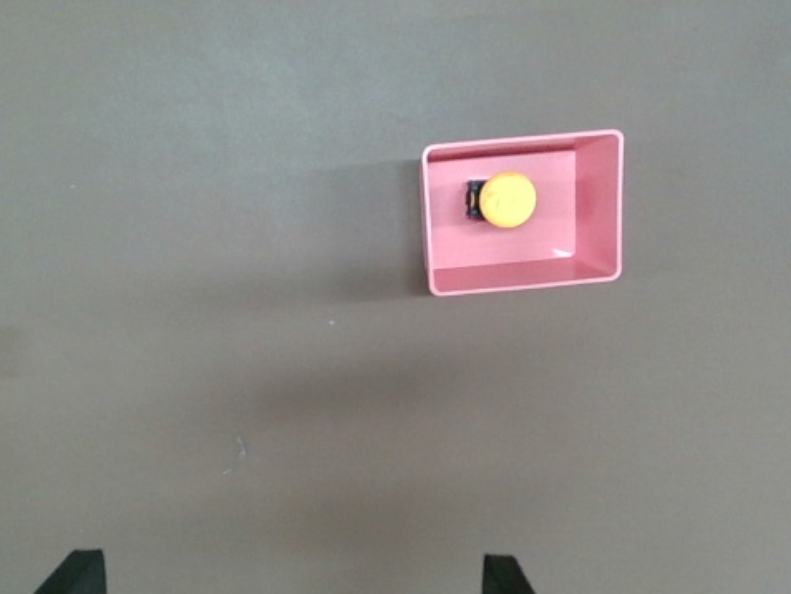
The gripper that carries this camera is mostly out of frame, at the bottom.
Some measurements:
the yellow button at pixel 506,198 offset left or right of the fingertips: right: 0.13m
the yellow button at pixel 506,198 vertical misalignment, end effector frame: up: 0.12m
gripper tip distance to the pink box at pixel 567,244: 0.45m
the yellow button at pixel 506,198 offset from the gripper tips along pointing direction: 0.30m
